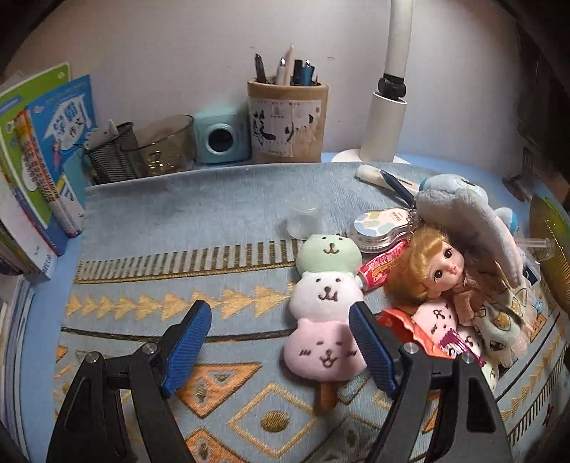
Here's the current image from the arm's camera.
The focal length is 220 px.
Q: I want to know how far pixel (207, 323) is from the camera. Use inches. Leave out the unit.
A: 4.2
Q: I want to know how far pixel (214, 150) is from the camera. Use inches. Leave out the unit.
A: 9.2
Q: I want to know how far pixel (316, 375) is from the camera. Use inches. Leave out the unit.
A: 4.3
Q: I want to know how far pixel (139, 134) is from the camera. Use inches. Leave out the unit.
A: 7.7
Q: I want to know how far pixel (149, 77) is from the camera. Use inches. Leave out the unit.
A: 6.2
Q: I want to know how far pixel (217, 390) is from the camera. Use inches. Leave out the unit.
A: 4.4
